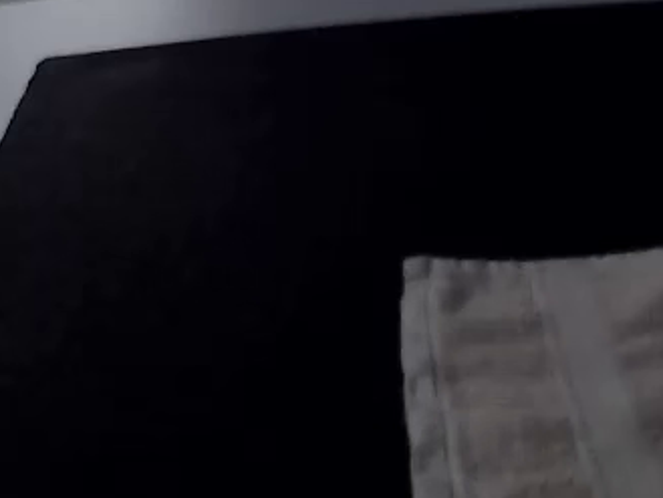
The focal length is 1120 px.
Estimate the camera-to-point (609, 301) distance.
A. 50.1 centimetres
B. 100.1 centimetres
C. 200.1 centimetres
A
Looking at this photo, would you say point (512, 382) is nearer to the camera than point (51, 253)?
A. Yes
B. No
A
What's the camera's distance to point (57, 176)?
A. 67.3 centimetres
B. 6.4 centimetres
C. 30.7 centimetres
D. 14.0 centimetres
A
